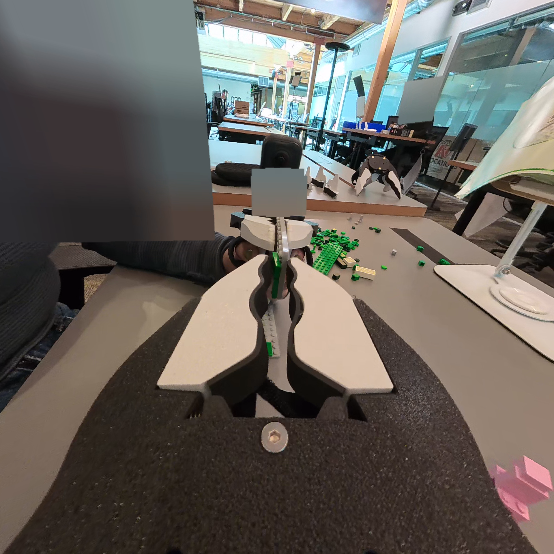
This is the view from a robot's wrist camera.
Input: Please report the distance between the lens and the surface at (220,330). Give it in cm. Roughly is fine. Format: JSON
Output: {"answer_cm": 8}
Input: How much more remote from the camera is the surface at (226,147) than the surface at (42,439) in cm? Roughly is fine. Format: JSON
Output: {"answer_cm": 116}
Input: closer one? the surface at (342,213) / the surface at (215,264)
Format: JSON
Output: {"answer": "surface at (215,264)"}
Input: Please report the distance between the lens and the surface at (529,139). Give it in cm. Roughly is fine. Format: JSON
Output: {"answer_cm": 31}
Input: Give me the range from the camera to the surface at (535,41). Give it in cm. Roughly is fine. Format: JSON
Output: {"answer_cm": 313}
